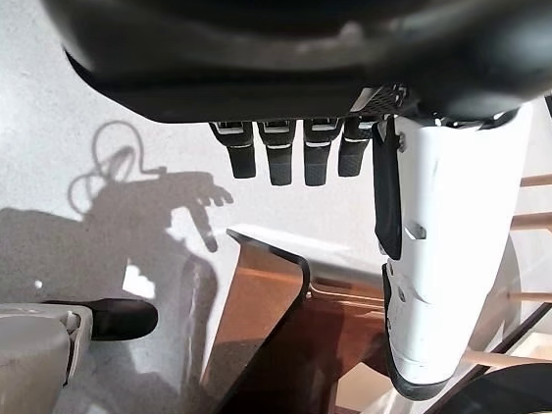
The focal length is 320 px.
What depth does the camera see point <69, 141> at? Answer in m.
0.55
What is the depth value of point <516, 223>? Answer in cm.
59
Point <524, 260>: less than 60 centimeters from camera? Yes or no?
no
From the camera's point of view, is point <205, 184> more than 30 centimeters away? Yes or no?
yes
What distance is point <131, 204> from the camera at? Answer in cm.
58
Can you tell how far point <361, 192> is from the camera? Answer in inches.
32
